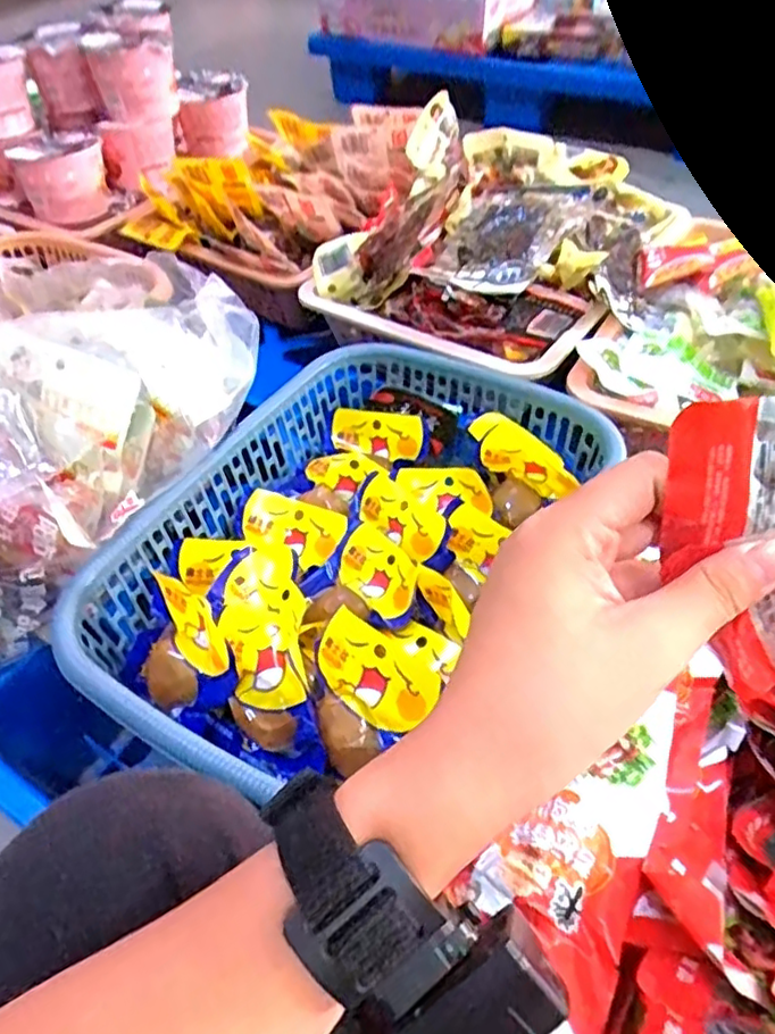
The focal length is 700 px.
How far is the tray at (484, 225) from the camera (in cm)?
65.6
